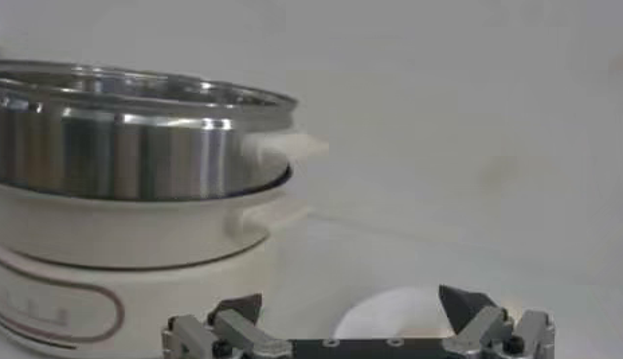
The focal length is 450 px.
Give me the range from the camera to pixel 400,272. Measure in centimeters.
about 62.3 cm
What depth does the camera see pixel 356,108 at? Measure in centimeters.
about 69.9 cm
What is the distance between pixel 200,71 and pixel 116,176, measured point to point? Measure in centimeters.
about 50.8 cm
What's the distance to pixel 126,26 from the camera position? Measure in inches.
about 32.6 in
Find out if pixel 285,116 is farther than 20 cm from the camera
yes
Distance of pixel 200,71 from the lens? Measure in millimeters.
about 775 mm
